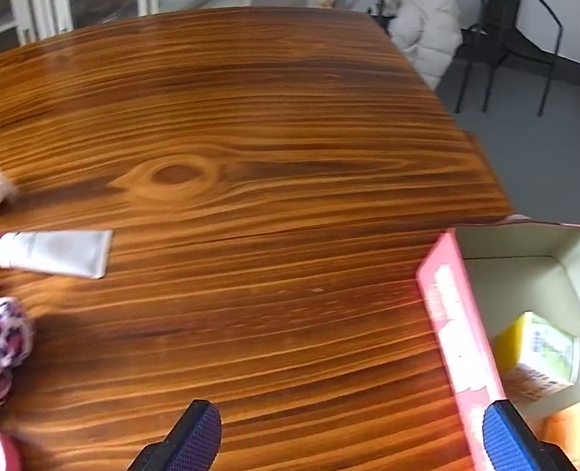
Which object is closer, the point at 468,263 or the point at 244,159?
the point at 468,263

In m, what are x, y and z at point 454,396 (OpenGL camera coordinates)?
(0.120, -0.118, -0.253)

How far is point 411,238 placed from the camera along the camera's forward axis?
0.340 meters

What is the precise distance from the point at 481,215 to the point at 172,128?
0.340 metres

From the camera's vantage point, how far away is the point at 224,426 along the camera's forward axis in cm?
23.2

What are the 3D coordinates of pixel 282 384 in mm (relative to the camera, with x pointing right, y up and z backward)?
(-7, -100, -253)

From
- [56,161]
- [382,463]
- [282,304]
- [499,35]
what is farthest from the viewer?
[499,35]

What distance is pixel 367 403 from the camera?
248mm

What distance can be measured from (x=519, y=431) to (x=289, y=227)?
0.268 m

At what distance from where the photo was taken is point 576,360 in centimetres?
22.7

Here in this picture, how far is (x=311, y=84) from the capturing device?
18.86 inches

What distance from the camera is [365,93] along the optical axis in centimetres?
48.1

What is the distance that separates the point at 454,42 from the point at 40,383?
6.070 ft

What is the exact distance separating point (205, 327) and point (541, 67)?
3.131 metres

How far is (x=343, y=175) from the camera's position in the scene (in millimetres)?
380

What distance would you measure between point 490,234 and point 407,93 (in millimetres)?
277

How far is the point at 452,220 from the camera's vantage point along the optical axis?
1.182ft

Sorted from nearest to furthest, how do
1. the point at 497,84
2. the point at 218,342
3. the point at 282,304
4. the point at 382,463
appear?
the point at 382,463, the point at 218,342, the point at 282,304, the point at 497,84

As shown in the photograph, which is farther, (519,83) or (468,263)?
(519,83)

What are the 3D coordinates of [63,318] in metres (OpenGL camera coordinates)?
(-0.180, -0.056, -0.266)

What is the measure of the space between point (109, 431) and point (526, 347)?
296 millimetres

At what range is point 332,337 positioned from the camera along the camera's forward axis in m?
0.277

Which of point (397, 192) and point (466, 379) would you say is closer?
point (466, 379)
